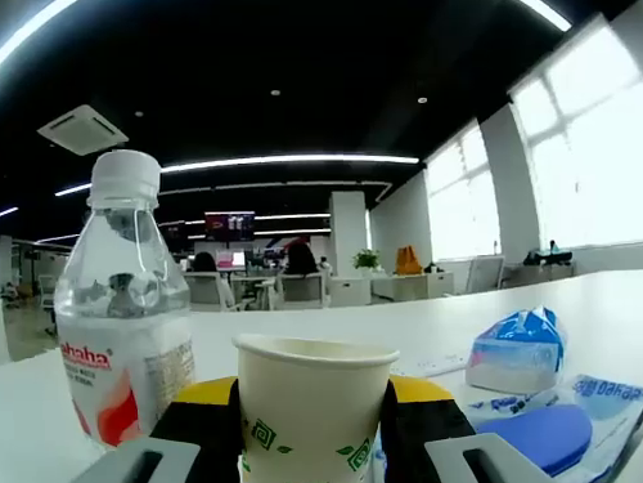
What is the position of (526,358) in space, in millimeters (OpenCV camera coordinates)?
(188, 103, 179)

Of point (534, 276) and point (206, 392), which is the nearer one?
point (206, 392)

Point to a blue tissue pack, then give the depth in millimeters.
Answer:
[516, 350], 191 millimeters

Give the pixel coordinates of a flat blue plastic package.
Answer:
[561, 421]

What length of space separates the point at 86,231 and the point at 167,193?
5950 mm

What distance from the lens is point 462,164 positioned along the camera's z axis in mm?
3527

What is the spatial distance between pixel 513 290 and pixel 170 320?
109.4 cm

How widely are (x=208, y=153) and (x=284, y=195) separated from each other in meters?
2.047

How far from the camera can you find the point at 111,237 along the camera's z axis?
7.9cm

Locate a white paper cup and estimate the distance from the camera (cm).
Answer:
[313, 425], 7.0 cm

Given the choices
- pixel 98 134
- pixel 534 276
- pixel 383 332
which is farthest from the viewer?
pixel 98 134

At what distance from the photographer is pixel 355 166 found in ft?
16.568

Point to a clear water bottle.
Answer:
[124, 305]

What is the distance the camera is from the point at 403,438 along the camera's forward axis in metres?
0.058

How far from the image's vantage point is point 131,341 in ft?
0.228

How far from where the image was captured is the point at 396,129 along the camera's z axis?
3.626 meters

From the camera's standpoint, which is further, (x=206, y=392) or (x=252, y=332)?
(x=252, y=332)

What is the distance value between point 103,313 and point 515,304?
0.798 m

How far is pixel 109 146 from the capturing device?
270.8 centimetres

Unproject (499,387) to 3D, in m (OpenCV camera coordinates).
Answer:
(0.172, 0.137, 0.193)

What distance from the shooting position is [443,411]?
0.068 m
